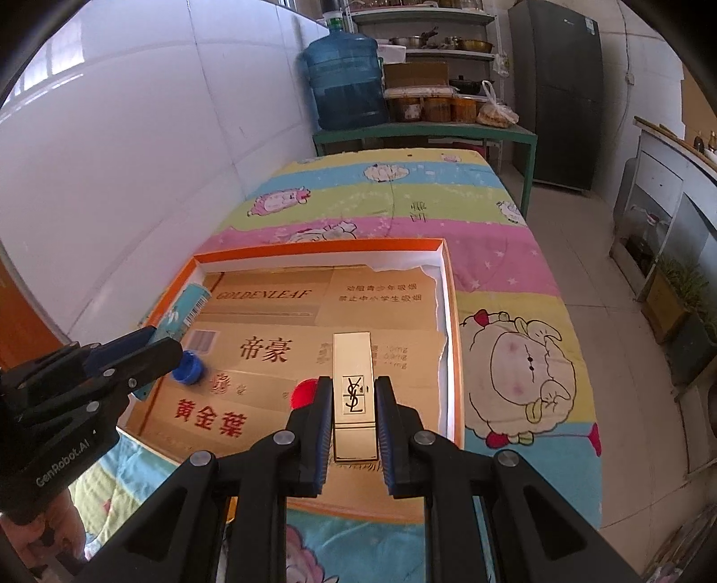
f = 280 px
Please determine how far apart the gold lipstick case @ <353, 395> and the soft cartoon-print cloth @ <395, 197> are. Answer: 13.8 inches
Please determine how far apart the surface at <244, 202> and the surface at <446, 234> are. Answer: 16.3 inches
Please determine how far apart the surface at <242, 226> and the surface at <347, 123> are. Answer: 27.1 inches
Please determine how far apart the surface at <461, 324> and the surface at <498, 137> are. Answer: 34.7 inches
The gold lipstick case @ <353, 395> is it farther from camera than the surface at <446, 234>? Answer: no
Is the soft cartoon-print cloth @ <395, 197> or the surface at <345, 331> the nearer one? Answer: the surface at <345, 331>
